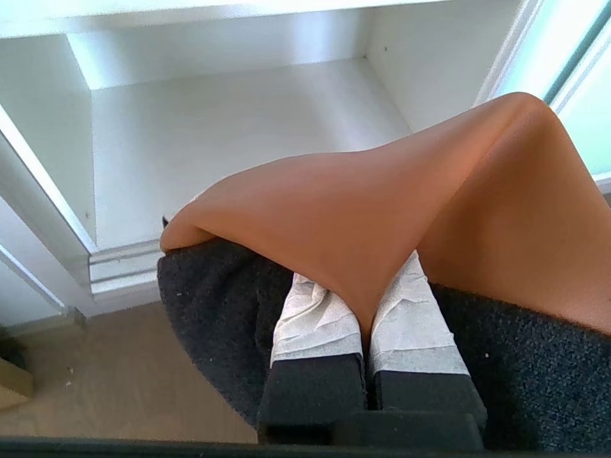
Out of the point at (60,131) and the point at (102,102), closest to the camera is the point at (60,131).
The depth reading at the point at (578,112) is 0.869 m.
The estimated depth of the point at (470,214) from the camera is 0.142 m.
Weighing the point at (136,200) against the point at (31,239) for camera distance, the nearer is the point at (31,239).
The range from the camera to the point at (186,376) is 0.823 m.
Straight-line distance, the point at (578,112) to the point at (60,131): 1.040 m.
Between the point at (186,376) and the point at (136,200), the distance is 0.412 m.
